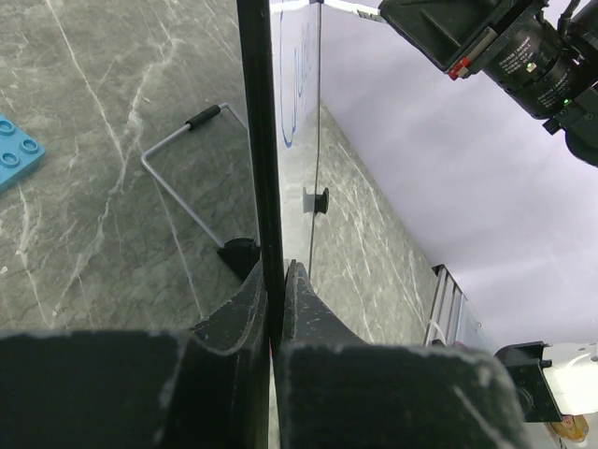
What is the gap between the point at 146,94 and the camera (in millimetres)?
342

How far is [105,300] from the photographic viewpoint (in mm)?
243

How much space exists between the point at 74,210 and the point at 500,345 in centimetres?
78.2

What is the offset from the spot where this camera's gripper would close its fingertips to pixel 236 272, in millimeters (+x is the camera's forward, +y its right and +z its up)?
(182, -49, -24)

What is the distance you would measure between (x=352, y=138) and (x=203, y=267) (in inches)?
16.83

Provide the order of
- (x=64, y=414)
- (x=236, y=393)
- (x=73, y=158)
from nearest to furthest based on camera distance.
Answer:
(x=64, y=414)
(x=236, y=393)
(x=73, y=158)

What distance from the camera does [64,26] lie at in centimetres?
30.6

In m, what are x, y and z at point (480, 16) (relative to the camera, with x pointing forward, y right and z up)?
(0.311, 0.158, 0.181)

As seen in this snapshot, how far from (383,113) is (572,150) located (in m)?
0.315

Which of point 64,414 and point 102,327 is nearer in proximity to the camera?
point 64,414

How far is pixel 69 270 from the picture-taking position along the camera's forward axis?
0.235 m

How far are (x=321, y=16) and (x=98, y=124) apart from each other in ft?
1.437

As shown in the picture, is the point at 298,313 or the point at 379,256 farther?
the point at 379,256

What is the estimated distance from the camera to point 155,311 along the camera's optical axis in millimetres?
266

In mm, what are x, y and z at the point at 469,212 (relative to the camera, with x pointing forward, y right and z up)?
(633, 299, 24)

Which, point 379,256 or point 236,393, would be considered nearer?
point 236,393

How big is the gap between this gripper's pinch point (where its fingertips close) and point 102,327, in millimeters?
157

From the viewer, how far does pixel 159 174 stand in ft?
1.036

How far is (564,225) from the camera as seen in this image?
0.580 metres

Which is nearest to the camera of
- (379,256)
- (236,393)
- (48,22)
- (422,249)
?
(236,393)

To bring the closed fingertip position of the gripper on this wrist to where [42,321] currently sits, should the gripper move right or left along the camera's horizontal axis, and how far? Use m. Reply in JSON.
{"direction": "left", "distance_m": 0.145}

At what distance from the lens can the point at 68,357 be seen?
33mm

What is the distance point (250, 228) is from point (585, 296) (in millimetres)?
601

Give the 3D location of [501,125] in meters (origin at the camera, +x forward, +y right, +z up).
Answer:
(0.556, 0.312, 0.155)

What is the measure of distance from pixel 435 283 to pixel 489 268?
4.36 inches

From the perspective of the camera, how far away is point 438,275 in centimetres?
69.0

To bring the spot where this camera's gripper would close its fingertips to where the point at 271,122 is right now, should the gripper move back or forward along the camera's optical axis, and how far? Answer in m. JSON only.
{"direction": "back", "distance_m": 0.066}
